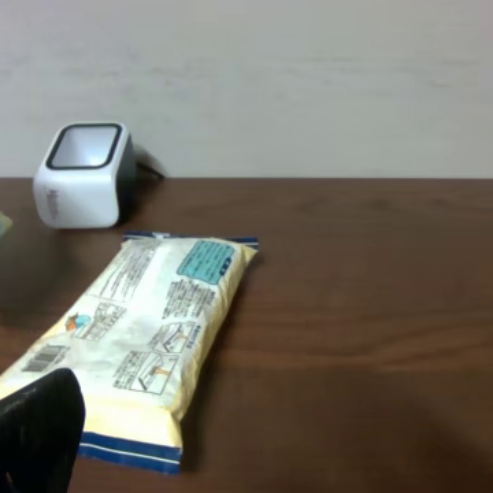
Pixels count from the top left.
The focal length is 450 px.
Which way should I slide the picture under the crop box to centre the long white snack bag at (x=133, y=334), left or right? right
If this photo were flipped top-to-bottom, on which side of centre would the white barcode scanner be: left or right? left
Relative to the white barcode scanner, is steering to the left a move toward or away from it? toward
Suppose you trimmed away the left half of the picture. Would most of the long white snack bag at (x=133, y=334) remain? no
